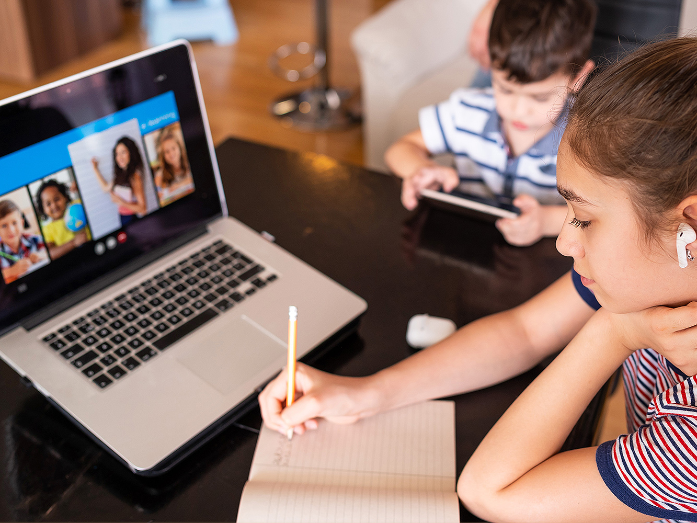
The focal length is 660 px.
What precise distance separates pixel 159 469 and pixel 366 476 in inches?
8.3

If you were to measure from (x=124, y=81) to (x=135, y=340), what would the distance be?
1.04ft

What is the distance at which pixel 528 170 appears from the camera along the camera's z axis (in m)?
1.28

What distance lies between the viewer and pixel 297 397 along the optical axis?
0.74 metres

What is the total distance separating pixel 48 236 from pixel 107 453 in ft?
0.88

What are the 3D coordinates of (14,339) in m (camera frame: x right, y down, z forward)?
(-0.39, 0.09, 0.78)

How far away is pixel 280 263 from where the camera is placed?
93 centimetres

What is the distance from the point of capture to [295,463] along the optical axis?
0.69 m

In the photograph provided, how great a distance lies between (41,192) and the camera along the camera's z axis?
77 cm

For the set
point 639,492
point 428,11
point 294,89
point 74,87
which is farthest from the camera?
point 294,89

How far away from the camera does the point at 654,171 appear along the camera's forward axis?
532 millimetres

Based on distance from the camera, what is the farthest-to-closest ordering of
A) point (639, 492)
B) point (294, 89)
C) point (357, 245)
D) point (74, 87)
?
point (294, 89), point (357, 245), point (74, 87), point (639, 492)

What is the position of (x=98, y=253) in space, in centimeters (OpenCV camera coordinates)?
(-32, -1, 85)

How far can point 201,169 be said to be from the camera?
3.07ft

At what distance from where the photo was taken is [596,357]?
0.69 metres

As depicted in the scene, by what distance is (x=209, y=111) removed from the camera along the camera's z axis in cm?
294

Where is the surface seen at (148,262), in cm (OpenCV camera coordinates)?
(-27, 0, 90)

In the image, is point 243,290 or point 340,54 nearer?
point 243,290

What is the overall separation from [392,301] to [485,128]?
55 centimetres

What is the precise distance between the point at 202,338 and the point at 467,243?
0.44 meters

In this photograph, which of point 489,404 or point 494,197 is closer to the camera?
point 489,404

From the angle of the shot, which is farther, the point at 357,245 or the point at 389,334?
the point at 357,245

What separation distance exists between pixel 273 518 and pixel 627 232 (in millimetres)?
414
